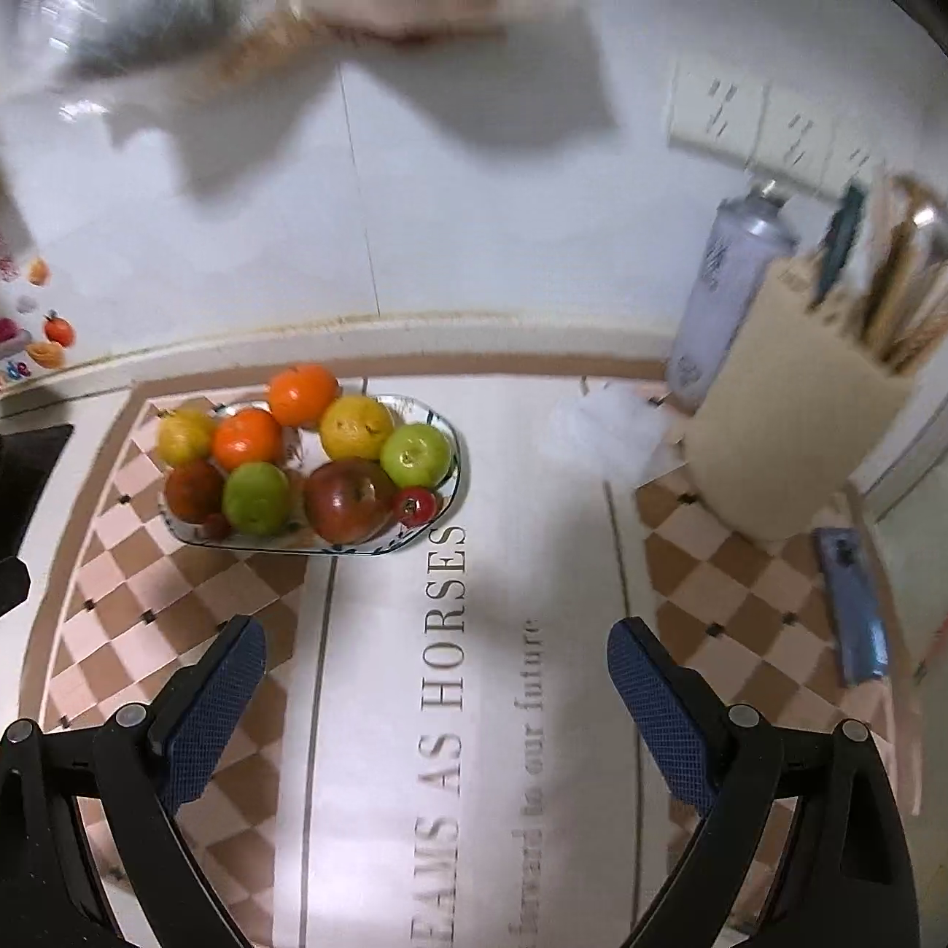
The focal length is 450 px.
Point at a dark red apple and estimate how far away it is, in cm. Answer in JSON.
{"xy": [351, 491], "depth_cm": 30.7}
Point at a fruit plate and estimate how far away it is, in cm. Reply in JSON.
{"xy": [306, 456], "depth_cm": 40.4}
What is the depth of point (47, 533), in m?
0.383
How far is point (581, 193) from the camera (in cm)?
31.9
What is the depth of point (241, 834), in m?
0.234
